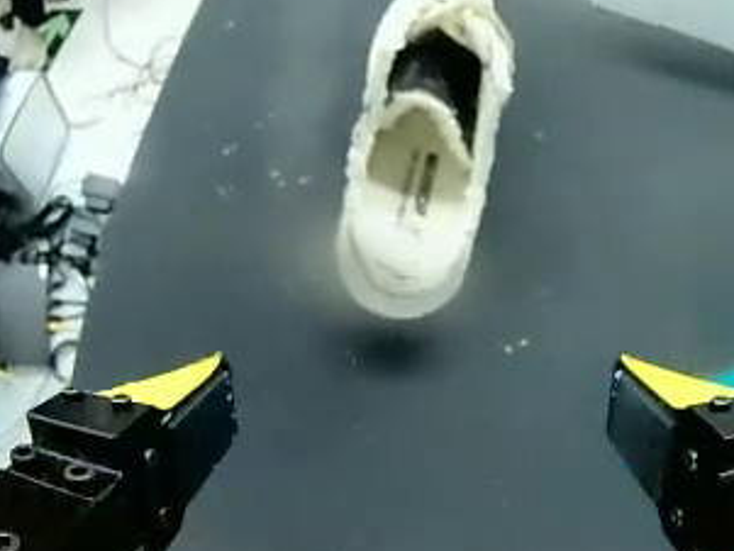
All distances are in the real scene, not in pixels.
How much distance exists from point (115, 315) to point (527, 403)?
0.825 ft

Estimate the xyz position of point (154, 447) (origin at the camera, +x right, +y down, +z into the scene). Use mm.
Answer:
(-39, 32, 85)

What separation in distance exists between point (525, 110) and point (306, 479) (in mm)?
309

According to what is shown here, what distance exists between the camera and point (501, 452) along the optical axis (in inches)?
11.13

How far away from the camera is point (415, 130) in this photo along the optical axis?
0.954ft

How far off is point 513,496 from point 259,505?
0.141 metres

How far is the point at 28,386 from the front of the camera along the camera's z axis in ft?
2.764

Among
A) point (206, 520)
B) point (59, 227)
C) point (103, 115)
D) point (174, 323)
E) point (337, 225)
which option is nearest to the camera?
point (206, 520)

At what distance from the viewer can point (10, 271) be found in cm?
88.3

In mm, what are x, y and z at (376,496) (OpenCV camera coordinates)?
(3, 123, 268)

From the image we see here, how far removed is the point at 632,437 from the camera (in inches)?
3.65

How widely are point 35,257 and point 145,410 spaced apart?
1.059m

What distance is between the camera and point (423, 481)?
27.3 centimetres

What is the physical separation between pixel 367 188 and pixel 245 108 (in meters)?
0.126

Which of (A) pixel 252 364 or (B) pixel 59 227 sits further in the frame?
(B) pixel 59 227

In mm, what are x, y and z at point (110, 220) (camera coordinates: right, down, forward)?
(-169, -30, 308)

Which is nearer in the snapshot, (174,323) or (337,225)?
(174,323)

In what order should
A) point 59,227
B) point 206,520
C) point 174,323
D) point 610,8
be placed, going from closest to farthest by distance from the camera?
1. point 206,520
2. point 174,323
3. point 610,8
4. point 59,227

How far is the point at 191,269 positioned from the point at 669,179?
0.372 metres

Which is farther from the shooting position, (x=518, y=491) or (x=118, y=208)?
(x=118, y=208)

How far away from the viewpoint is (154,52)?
1264 millimetres

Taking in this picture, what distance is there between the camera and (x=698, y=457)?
68 mm

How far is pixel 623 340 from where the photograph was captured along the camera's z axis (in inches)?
12.41
